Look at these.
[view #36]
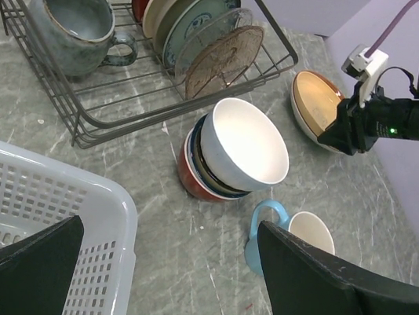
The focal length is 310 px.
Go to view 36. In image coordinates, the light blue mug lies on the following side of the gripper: right.
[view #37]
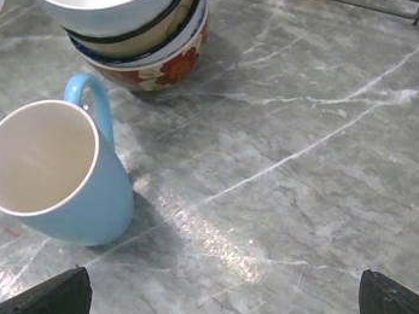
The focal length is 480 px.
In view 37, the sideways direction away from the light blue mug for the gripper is right.
